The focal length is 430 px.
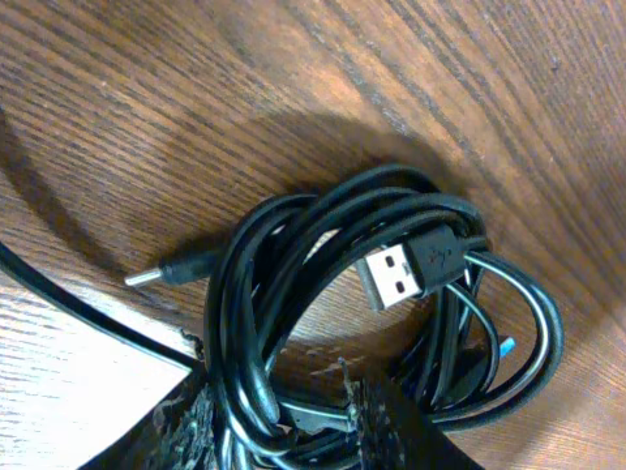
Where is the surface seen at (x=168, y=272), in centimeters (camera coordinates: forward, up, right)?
(9.8, -0.9, -3.4)

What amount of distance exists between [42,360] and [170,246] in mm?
39

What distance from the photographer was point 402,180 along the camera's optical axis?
116 millimetres

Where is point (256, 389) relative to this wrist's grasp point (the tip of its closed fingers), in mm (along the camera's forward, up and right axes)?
(-2, 0, -8)

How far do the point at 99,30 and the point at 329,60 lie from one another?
0.047 meters

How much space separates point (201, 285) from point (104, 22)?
0.060 metres

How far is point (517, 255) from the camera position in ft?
0.536

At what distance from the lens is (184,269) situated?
99mm

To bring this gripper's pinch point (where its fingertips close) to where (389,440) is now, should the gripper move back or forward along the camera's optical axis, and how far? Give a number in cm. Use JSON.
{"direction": "back", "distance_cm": 2.4}

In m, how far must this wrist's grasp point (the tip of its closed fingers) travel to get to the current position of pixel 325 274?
0.026

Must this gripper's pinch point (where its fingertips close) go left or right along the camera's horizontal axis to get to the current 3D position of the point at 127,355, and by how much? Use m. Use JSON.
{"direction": "left", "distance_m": 0.042}

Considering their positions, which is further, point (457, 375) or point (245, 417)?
point (457, 375)

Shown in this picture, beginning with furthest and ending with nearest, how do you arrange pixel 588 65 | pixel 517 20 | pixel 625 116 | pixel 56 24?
1. pixel 625 116
2. pixel 588 65
3. pixel 517 20
4. pixel 56 24

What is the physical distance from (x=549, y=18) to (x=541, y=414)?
0.219 meters

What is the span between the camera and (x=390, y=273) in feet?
0.373

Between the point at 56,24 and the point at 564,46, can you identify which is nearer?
the point at 56,24

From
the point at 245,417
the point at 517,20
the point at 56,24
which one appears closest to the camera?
the point at 56,24

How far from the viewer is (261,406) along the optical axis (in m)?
0.095

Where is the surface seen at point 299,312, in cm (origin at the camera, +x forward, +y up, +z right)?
(10.0, -1.8, -0.3)

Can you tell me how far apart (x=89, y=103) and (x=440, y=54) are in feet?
0.271

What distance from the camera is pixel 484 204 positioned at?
0.464 feet

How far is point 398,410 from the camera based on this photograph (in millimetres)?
73

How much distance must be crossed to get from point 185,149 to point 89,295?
1.54 inches

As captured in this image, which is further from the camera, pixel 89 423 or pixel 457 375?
pixel 457 375

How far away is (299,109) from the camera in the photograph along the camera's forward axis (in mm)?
96

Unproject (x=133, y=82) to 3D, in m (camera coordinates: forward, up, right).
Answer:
(0.078, 0.029, -0.034)

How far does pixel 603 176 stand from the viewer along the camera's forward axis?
6.61 inches
